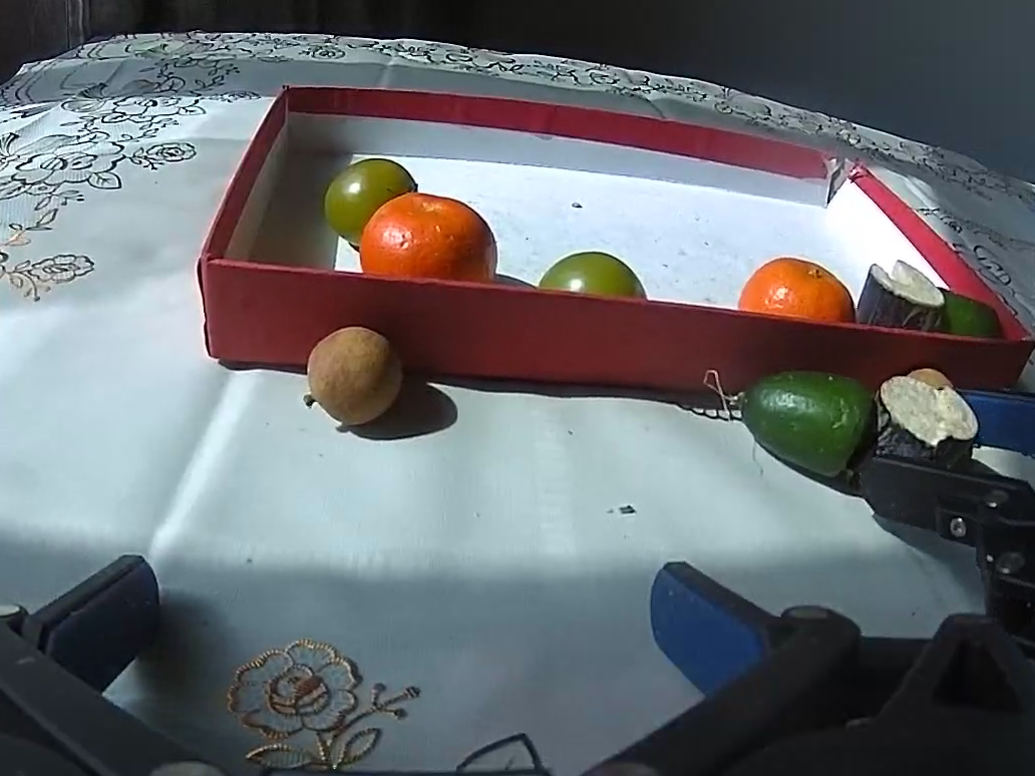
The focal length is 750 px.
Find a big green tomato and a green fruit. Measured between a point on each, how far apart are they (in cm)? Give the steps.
Big green tomato: pixel (585, 274), depth ≈ 21.4 cm
Green fruit: pixel (807, 418), depth ≈ 19.1 cm
Difference in the image plane ≈ 7.5 cm
Depth difference = 21.4 - 19.1 = 2.3 cm
Straight-line distance = √(difference in the image plane² + depth difference²) = √(7.5² + 2.3²) = 7.8 cm
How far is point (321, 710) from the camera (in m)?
0.131
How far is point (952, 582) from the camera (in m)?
0.166
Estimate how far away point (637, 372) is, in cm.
21.4
